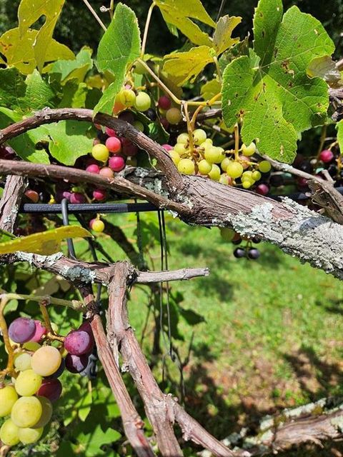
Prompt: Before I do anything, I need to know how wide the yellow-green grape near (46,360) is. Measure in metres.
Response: 0.017

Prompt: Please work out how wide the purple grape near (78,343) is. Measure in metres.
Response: 0.016

